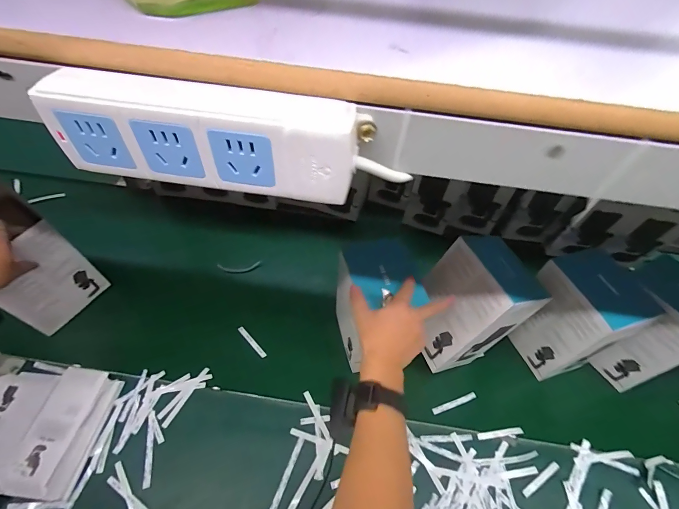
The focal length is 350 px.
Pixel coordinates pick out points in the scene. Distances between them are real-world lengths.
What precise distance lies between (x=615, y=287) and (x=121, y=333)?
1.007m

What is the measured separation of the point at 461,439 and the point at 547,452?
0.151 m

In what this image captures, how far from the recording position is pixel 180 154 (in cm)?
19.5

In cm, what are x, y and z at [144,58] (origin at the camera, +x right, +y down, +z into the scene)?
(-10.3, -10.4, 18.3)

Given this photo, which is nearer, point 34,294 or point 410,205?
point 34,294

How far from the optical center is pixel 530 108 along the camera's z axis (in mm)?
180

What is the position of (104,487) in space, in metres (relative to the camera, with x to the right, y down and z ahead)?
(-0.375, 0.372, 0.550)

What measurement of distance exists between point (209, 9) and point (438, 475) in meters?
0.696

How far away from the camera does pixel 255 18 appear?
0.233m

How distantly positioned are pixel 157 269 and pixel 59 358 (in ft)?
0.861

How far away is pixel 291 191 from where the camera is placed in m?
0.203

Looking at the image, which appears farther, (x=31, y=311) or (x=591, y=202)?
(x=591, y=202)

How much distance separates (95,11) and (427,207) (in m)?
0.773

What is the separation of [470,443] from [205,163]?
2.164 feet

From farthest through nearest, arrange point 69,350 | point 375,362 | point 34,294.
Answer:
point 69,350, point 34,294, point 375,362

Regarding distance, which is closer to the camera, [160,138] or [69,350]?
[160,138]

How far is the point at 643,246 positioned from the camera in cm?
83.8

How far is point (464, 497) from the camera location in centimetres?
57.1

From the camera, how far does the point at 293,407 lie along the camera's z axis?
64.7cm

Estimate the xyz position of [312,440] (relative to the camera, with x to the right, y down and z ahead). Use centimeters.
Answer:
(-4.7, 33.1, 61.2)

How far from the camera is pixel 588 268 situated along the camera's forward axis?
24.05 inches

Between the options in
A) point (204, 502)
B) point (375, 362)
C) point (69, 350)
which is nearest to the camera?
point (375, 362)

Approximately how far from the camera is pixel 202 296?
886 millimetres
